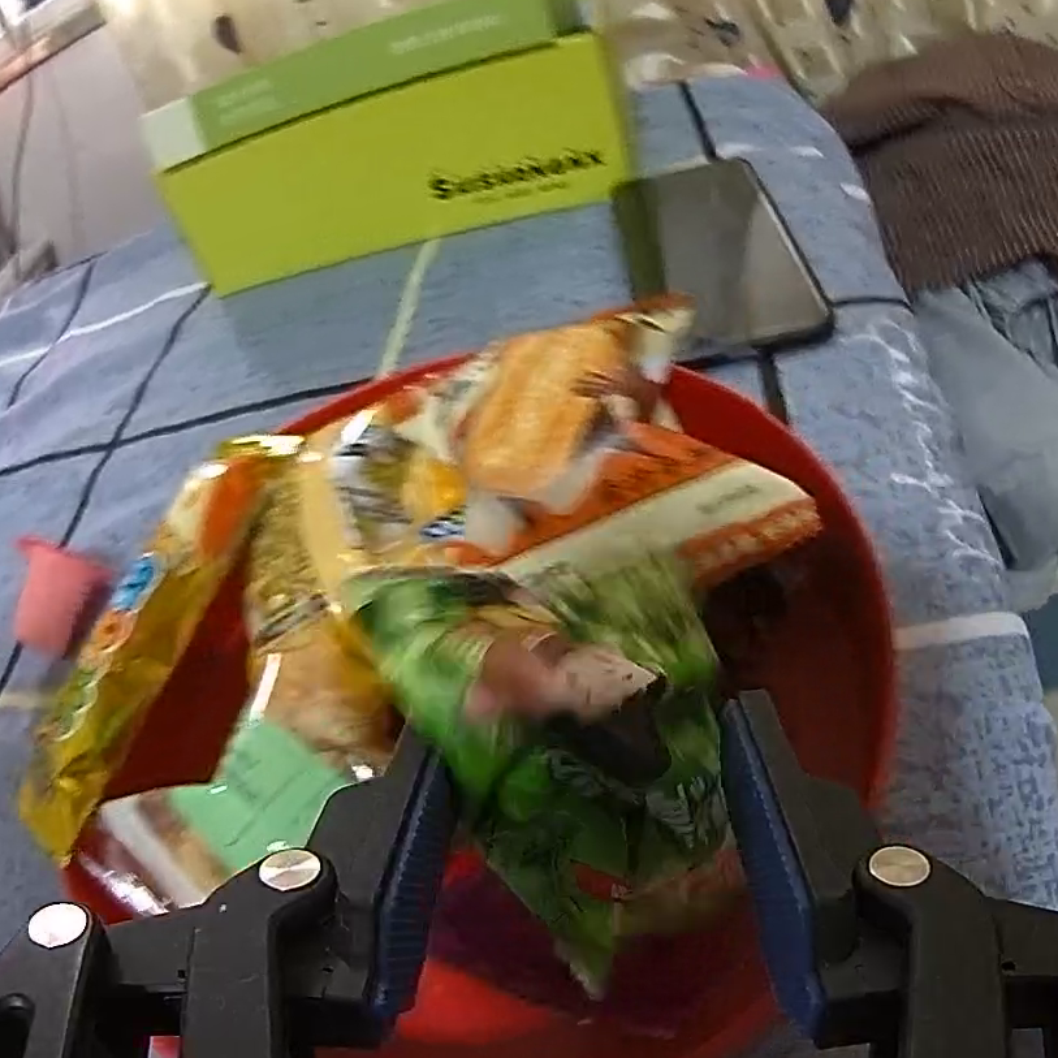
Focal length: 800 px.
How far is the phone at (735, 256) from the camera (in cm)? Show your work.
Real span ≈ 7.2 cm
Edges: (630, 281), (795, 243)
Span in the image = √((795 − 630)² + (281 − 243)²) = 169 px
Depth = focal length × real span ÷ span in the image = 800 × 7.2 ÷ 169 = 34.1 cm
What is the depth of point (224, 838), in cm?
14.2
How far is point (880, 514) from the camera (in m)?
0.23
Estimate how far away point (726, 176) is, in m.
0.38
